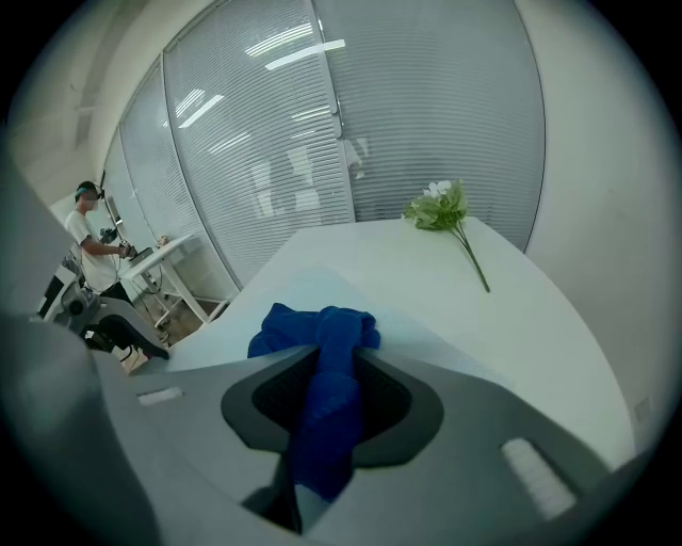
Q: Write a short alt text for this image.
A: A gripper holds a blue cloth over a white table in an office-like room.
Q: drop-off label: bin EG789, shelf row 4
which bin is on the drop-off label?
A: Bin EG789
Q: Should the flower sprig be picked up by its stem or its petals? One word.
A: Stem
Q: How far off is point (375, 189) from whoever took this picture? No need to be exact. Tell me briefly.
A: The distance from the camera to point (375, 189) is 696mm.
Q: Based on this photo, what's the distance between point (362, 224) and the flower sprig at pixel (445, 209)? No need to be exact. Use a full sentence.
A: In the real scene, point (362, 224) and the flower sprig at pixel (445, 209) are separated by 234mm, point to point.
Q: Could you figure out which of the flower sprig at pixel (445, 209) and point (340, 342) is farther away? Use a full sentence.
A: As for the flower sprig at pixel (445, 209) and point (340, 342), the farther away is the flower sprig at pixel (445, 209).
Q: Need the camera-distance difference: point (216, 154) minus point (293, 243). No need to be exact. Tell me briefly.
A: The front-to-back separation from point (293, 243) back to point (216, 154) is 251mm.
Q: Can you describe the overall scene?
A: This is a fisheye view of a bright room with a white table in front of glass partitions with closed blinds. A gripper is on a blue cloth in the foreground, and a sprig with white flowers and green leaves lies on the table. On the left, a person in a light T-shirt stands working at another table.
